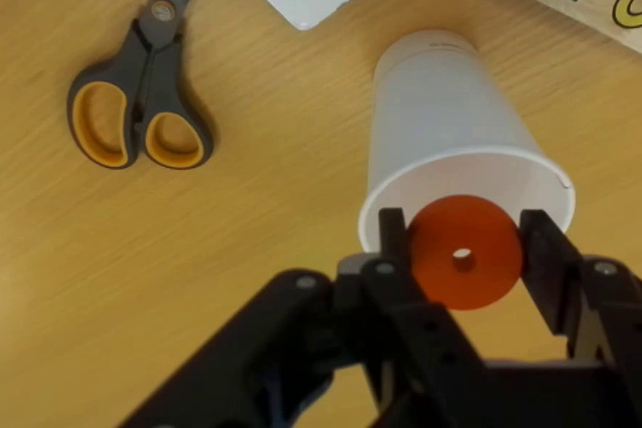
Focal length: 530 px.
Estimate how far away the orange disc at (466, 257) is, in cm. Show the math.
Physical size: about 3.8 cm
Edges: (462, 195), (470, 310)
Size in the image = sqrt((470 - 462)^2 + (310 - 195)^2) = 115 px
Distance from the camera = focal length * physical size / size in the image = 530 * 3.8 / 115 = 17.5 cm
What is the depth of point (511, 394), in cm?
8.3
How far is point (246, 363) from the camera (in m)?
0.09
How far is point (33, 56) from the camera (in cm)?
27.3
